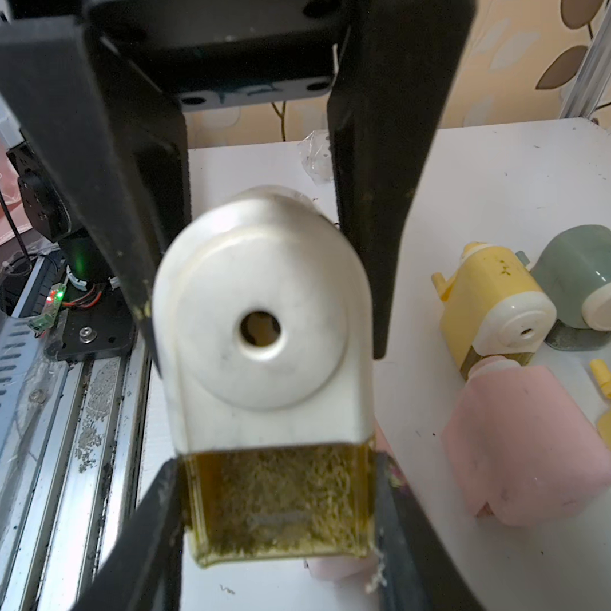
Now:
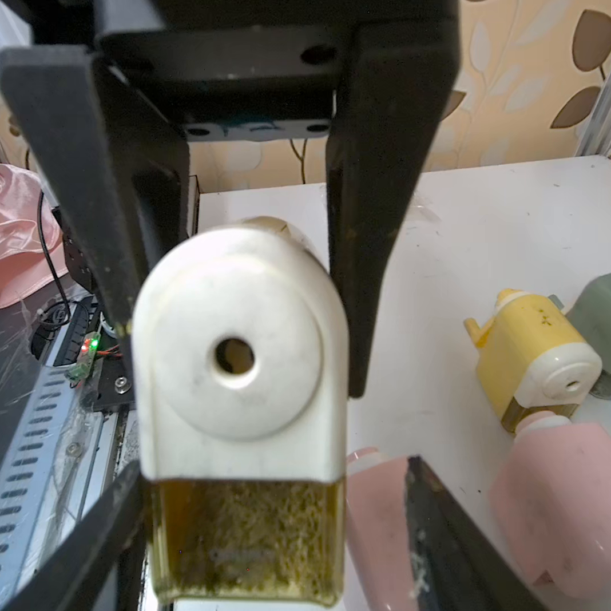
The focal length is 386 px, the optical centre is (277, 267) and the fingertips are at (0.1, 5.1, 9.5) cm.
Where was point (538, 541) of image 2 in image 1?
[481, 476]
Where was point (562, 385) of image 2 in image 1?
[517, 333]
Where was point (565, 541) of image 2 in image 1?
[504, 473]
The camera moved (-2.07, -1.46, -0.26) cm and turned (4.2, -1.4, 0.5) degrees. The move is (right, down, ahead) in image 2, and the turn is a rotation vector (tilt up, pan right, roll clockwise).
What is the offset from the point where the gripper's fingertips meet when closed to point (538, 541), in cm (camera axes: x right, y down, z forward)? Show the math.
In image 1: (481, 476)
Lens distortion: small
With the camera's turn undone = (481, 476) rotated by (-4.2, 1.4, -0.5) degrees = (505, 515)
Disparity in x = 505 - 538 = -33 px
Pixels from centre = 505 - 277 = 228 px
Depth = (focal length * move right - pixels from centre * move ahead) / disparity = (386 * (-2.07) - 228 * (-0.26)) / (-33) = (-799.02 - (-59.28)) / (-33) = -739.74 / (-33) = 22.4 cm
Right of the camera ~ 15.2 cm
Down from the camera ~ 14.9 cm
Offset = (right, down, depth) - fingertips = (15.2, 14.9, 22.4) - (0.1, 5.1, 9.5) = (15.1, 9.8, 12.9) cm
Between the fingers? no
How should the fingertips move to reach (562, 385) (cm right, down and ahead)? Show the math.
In image 1: (517, 333)
Lens distortion: small
With the camera's turn undone = (517, 333) rotated by (-4.2, 1.4, -0.5) degrees = (535, 362)
Disparity in x = 535 - 562 = -27 px
Pixels from centre = 535 - 277 = 258 px
Depth = (focal length * move right - pixels from centre * move ahead) / disparity = (386 * (-2.07) - 258 * (-0.26)) / (-27) = (-799.02 - (-67.08)) / (-27) = -731.94 / (-27) = 27.1 cm
Right of the camera ~ 20.0 cm
Down from the camera ~ 7.8 cm
Offset = (right, down, depth) - fingertips = (20.0, 7.8, 27.1) - (0.1, 5.1, 9.5) = (19.9, 2.7, 17.6) cm
Between the fingers? no
